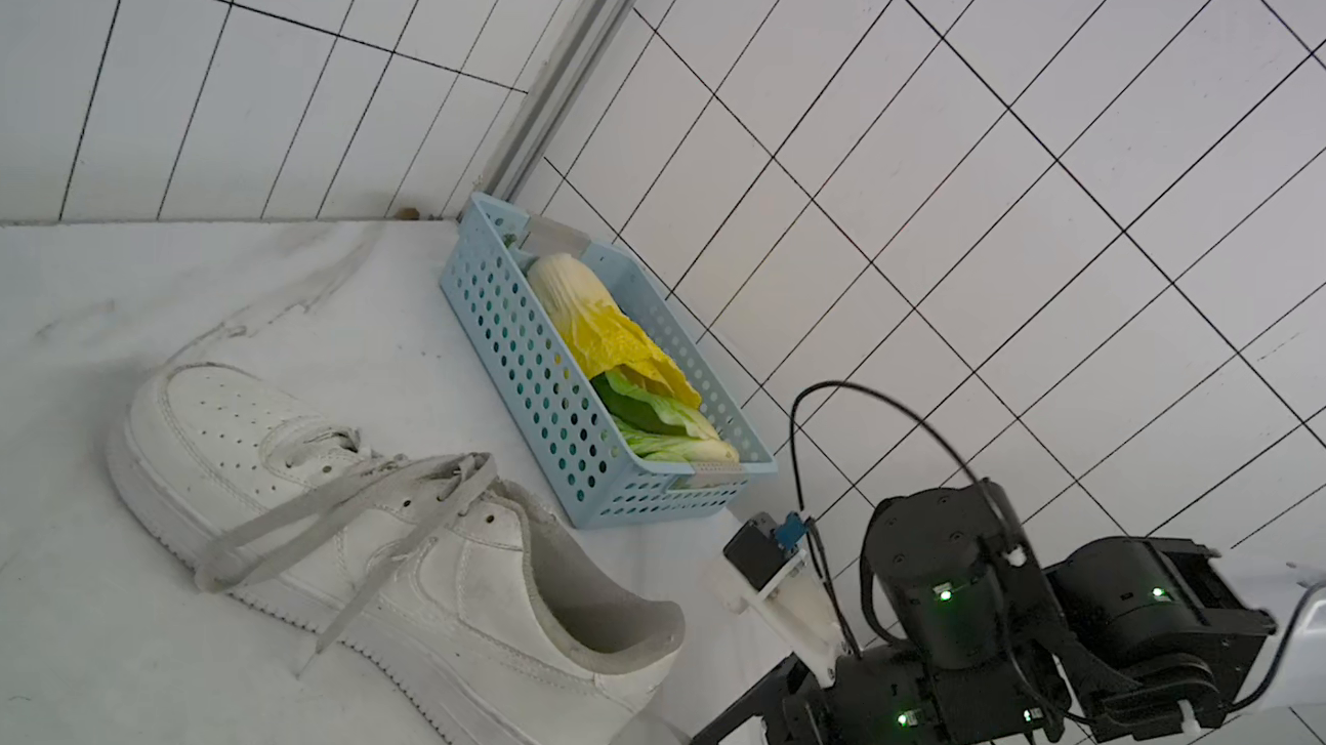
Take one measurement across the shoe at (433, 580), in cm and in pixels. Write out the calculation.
True size ≈ 26.1 cm
Edges: (143, 387), (633, 713)
Size in pixels = √((633 − 143)² + (713 − 387)²) = 589 px
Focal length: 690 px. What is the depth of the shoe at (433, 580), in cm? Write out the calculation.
Distance = focal length × true size / size in pixels = 690 × 26.1 / 589 = 30.6 cm
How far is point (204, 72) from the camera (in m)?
0.410
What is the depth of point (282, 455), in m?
0.305
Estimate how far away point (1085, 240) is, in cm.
58.8
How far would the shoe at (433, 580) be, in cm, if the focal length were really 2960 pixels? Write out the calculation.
Distance = focal length × true size / size in pixels = 2960 × 26.1 / 589 = 131.2 cm
